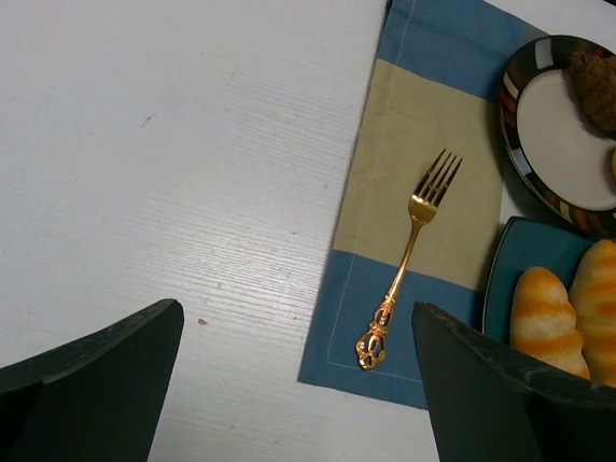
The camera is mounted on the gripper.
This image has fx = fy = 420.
**Give the pixel coordinates of the gold fork. If something is missing from the image, reply 'null'.**
x=405, y=259

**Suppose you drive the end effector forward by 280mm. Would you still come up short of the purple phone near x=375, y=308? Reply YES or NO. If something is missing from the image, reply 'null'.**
null

